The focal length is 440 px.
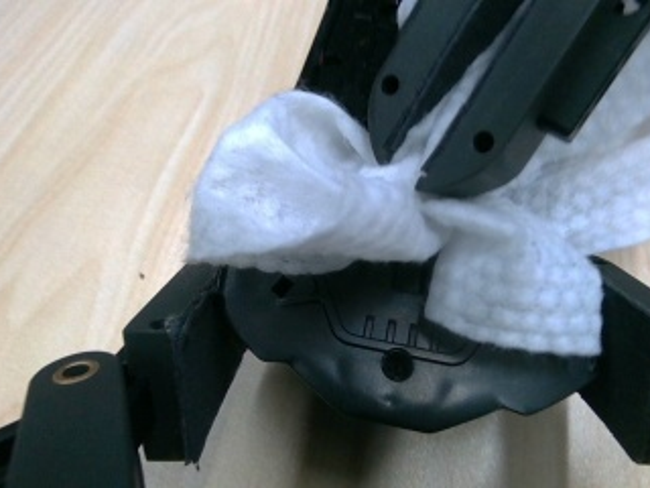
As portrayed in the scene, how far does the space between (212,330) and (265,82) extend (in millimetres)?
116

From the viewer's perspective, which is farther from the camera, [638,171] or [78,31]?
[78,31]

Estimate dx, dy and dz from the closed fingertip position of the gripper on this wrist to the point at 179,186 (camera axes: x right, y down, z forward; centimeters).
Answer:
(-6.4, -2.6, 3.3)

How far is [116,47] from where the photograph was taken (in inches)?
7.30

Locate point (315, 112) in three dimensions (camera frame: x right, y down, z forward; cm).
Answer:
(-0.1, -1.8, 6.3)

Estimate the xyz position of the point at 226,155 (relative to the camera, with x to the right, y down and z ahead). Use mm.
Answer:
(-12, -10, 53)

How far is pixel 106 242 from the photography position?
0.138 meters

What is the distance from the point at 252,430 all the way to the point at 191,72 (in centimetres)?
13.3

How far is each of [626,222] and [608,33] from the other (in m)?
0.035

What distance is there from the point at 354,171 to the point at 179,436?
4.5cm

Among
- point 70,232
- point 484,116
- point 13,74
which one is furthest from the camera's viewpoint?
point 13,74

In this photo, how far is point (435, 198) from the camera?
6.6 cm

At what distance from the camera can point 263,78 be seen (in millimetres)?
166

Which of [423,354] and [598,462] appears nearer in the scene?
[423,354]

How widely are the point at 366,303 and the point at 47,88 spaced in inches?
6.69

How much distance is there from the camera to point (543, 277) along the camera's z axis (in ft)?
0.225

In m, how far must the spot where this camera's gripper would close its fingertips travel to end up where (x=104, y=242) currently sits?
0.088

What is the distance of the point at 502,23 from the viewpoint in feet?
0.208

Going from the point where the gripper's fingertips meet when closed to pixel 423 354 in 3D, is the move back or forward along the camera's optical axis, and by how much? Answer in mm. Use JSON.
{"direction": "back", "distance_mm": 45}

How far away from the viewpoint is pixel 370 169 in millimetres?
67

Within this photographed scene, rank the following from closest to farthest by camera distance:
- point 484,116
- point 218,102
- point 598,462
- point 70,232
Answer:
1. point 484,116
2. point 598,462
3. point 70,232
4. point 218,102

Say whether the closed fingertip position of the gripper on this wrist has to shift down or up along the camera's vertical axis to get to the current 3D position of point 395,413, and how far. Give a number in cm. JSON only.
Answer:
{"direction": "down", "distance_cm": 1.8}

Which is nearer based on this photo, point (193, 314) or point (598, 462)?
point (193, 314)

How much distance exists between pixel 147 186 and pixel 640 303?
0.450ft

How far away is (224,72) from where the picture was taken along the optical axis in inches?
6.71

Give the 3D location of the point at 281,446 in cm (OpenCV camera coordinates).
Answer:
(-1.0, 4.7, 10.3)

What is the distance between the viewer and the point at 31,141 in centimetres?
16.4
